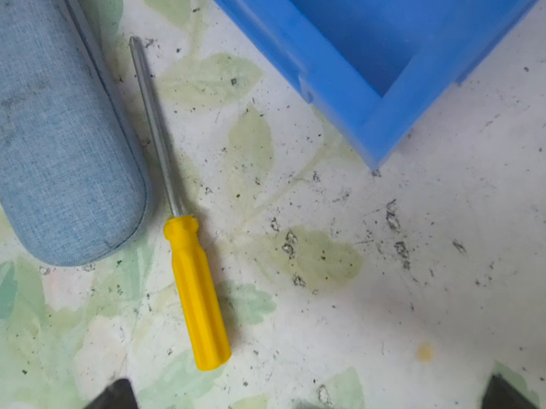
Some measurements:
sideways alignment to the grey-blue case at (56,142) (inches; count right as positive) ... -4.3
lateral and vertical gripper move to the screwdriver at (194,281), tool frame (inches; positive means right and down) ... (-2.0, 1.1)
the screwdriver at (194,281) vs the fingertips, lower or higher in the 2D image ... higher
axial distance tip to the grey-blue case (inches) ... 3.6
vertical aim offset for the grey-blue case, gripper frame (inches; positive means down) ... -1.2
